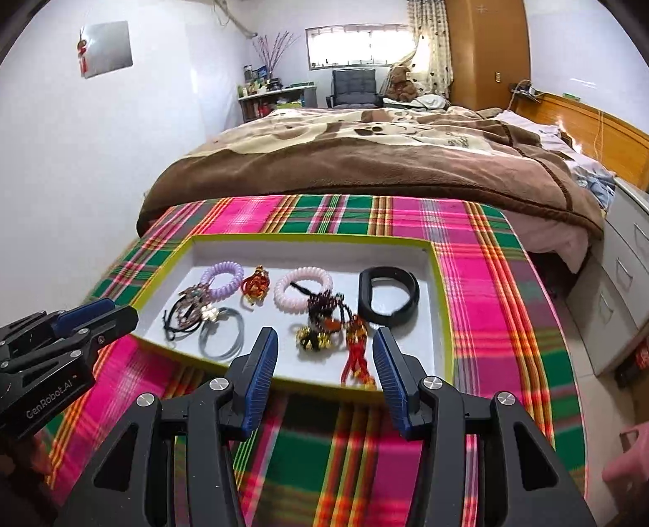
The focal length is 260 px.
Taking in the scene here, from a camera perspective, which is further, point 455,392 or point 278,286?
point 278,286

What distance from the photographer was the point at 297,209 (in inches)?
14.76

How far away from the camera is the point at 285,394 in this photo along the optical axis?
0.168 metres

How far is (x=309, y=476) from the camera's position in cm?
12.0

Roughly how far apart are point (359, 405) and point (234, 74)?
2958 mm

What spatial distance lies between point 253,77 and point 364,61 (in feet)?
4.067

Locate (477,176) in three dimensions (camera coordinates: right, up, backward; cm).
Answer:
(42.9, 24.8, -60.1)

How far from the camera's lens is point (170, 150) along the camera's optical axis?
4.912 feet

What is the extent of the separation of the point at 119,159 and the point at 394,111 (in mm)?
1652

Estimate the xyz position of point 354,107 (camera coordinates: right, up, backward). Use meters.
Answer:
(0.282, 1.464, -2.077)

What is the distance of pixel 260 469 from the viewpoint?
0.124 meters

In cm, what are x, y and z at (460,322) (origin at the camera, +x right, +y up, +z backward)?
(11.9, -5.1, -19.8)

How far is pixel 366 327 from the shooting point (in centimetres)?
20.5

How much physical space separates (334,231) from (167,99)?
76.09 inches

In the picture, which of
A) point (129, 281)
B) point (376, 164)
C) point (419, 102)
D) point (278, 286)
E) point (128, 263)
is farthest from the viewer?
point (419, 102)

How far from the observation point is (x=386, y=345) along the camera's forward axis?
0.333ft

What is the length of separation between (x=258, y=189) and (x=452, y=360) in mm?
681

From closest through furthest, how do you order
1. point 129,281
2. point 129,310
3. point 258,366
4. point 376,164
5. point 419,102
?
point 258,366 → point 129,310 → point 129,281 → point 376,164 → point 419,102

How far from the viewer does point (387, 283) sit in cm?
24.1

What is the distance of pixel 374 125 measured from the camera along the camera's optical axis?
3.209 feet

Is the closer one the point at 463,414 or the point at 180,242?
the point at 463,414

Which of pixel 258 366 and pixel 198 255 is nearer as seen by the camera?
pixel 258 366

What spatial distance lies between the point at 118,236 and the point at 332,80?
8.169ft
